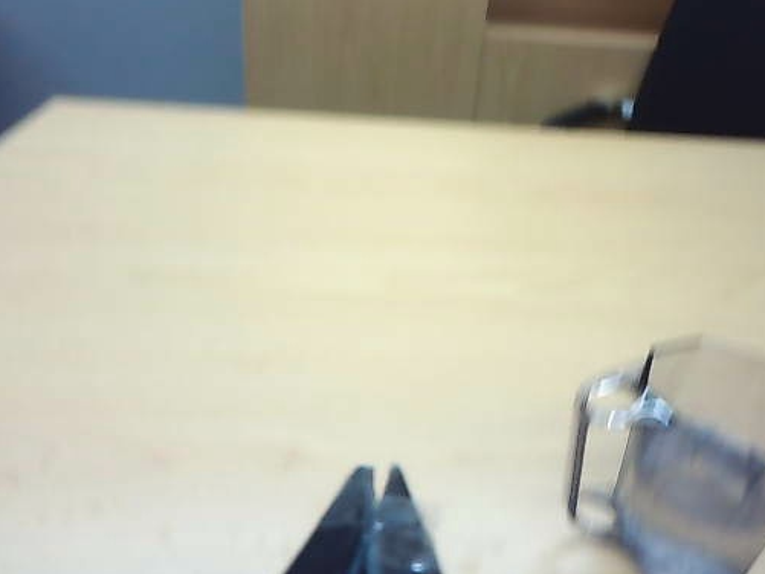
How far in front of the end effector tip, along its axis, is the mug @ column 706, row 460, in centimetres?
around 14.4 centimetres

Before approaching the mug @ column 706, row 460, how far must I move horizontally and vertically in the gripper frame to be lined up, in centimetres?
11.7 centimetres to the right and 15.3 centimetres down

